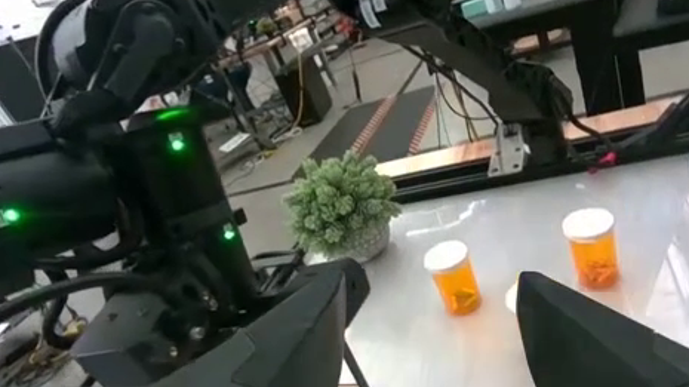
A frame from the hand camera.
**Question:** How distant is the white cap at pixel column 587, row 224 from the gripper fingertips? Tell me briefly.
**Answer:** My estimate: 0.389 metres.

